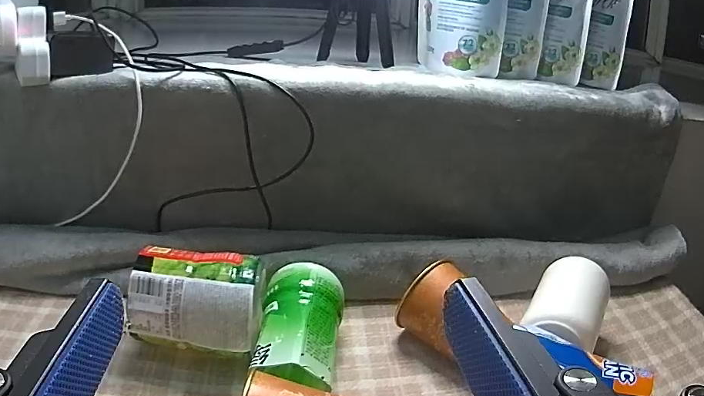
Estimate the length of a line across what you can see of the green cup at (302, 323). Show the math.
Actual span ≈ 5.5 cm
Opposite edges: (263, 315), (337, 331)
Span in pixels = √((337 - 263)² + (331 - 315)²) = 76 px
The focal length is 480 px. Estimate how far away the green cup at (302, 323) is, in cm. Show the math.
Distance = focal length × actual span / span in pixels = 480 × 5.5 / 76 = 34.7 cm
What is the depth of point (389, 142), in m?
0.423
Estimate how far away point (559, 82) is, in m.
0.531
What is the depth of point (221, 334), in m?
0.314
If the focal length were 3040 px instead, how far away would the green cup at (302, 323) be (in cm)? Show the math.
Distance = focal length × actual span / span in pixels = 3040 × 5.5 / 76 = 220.0 cm
